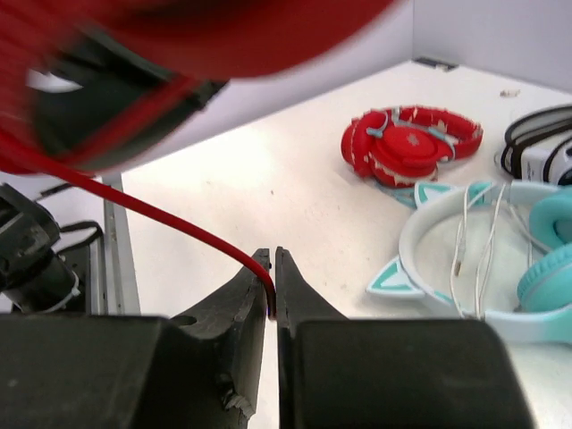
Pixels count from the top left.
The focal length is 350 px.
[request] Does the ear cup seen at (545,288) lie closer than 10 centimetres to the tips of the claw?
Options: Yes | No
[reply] No
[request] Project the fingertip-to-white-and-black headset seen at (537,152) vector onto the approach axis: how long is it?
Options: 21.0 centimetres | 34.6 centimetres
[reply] 21.0 centimetres
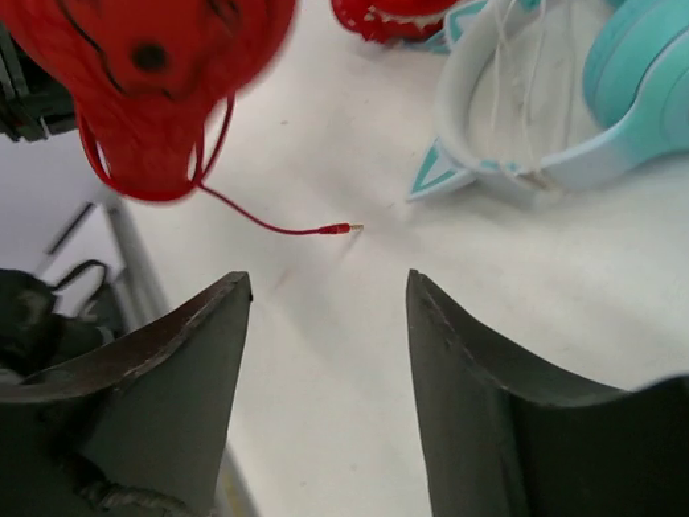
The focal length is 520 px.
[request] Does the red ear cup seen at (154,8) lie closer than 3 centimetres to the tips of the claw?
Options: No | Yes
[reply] No
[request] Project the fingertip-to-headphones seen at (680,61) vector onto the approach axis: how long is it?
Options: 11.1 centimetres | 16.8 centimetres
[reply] 11.1 centimetres
